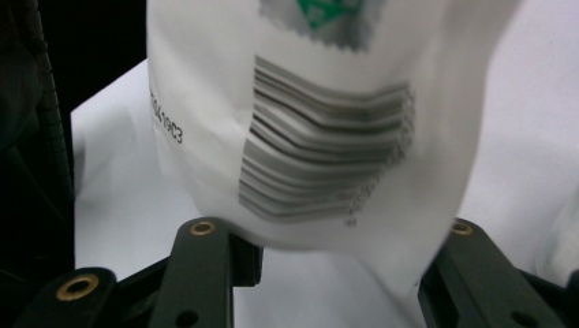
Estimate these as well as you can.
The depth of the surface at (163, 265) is 7.0 centimetres.
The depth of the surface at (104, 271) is 6.1 centimetres.
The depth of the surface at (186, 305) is 5.2 centimetres.
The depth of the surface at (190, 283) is 5.7 centimetres.
